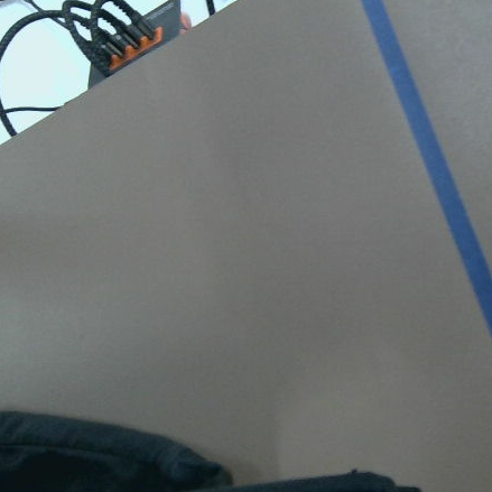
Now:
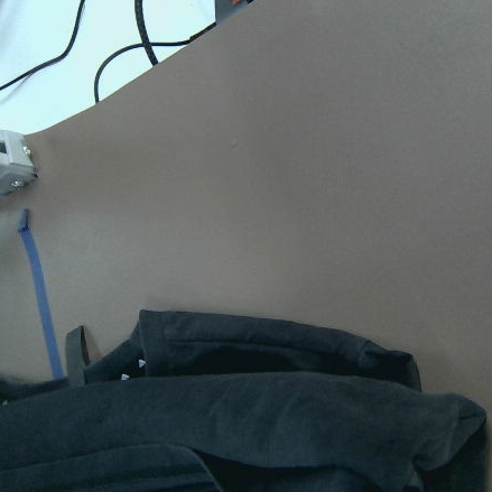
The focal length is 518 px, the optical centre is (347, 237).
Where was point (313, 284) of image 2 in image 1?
[144, 370]
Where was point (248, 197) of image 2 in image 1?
[88, 279]
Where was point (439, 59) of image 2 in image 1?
[265, 151]
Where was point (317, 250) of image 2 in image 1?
[150, 335]
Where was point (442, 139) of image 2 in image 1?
[265, 229]
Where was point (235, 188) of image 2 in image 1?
[76, 269]
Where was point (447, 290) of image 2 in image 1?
[266, 380]
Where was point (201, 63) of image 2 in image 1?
[50, 141]
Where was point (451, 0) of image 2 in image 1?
[276, 95]
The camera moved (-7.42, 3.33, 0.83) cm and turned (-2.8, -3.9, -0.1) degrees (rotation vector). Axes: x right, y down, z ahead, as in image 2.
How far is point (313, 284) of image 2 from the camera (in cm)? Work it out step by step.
Match in image 1: (144, 370)
Lens distortion: small
Without the rotation = (144, 370) rotated by (2.8, 3.9, 0.1) degrees = (185, 340)
Parallax in x = 185 - 313 = -128 px
Pixels from centre = 185 - 347 = -162 px
Depth = (focal length * move right - pixels from centre * move ahead) / parallax = (518 * (-7.42) - (-162) * 0.83) / (-128) = (-3843.56 - (-134.46)) / (-128) = -3709.1 / (-128) = 29.0 cm
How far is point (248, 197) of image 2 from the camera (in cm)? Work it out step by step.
Match in image 1: (88, 279)
Lens distortion: small
Without the rotation = (88, 279) rotated by (2.8, 3.9, 0.1) degrees = (131, 252)
Parallax in x = 131 - 248 = -117 px
Pixels from centre = 131 - 347 = -216 px
Depth = (focal length * move right - pixels from centre * move ahead) / parallax = (518 * (-7.42) - (-216) * 0.83) / (-117) = (-3843.56 - (-179.28)) / (-117) = -3664.28 / (-117) = 31.3 cm
